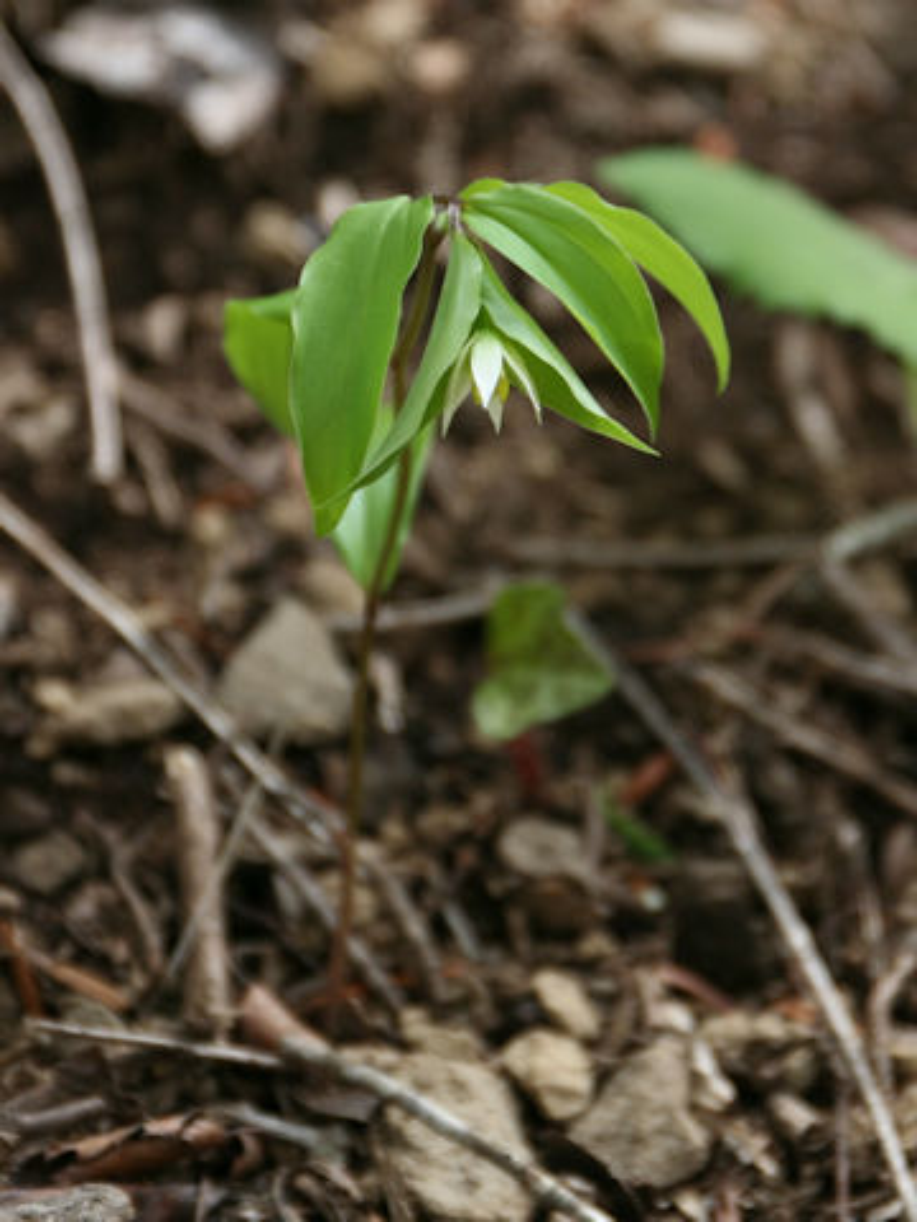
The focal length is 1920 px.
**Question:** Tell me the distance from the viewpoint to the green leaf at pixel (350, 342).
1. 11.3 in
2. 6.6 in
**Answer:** 1.

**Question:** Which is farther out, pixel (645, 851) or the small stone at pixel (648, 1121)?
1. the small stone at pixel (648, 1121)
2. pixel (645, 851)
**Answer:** 2.

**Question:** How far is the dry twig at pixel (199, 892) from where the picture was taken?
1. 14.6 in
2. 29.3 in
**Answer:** 1.

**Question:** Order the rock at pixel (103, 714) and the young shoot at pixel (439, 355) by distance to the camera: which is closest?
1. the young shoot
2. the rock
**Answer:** 1.

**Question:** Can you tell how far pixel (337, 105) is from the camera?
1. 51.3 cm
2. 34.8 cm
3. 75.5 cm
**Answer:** 1.

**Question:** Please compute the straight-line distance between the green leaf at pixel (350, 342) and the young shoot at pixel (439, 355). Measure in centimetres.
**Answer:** 1.5 cm.

